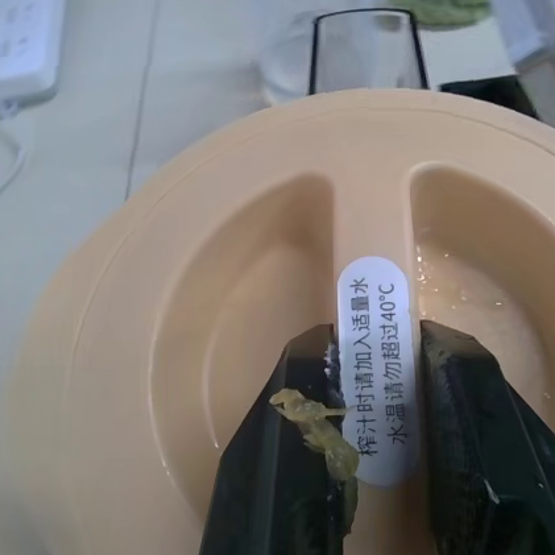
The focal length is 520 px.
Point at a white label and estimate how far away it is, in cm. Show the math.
Pixel: (376, 350)
Endpoints: (371, 256), (384, 485)
Size in the image = √((384 − 371)² + (485 − 256)²) = 229 px
True size ≈ 4.3 cm
Distance = focal length × true size / size in the image = 520 × 4.3 / 229 = 9.8 cm
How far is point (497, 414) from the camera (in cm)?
6.9
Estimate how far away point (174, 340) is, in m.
0.111
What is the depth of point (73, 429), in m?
0.099
